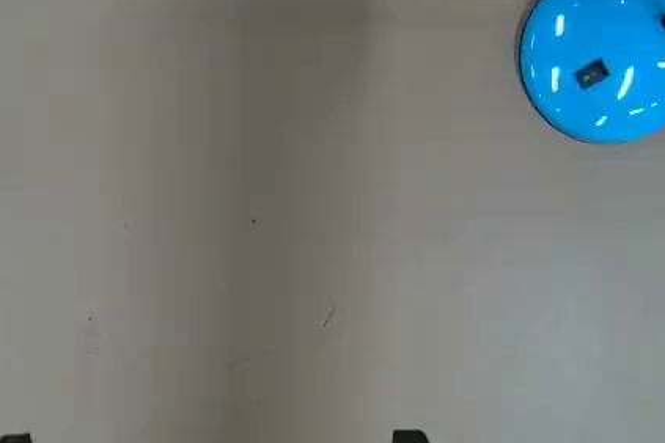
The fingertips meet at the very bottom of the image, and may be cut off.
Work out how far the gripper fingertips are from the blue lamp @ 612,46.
~0.450 meters.
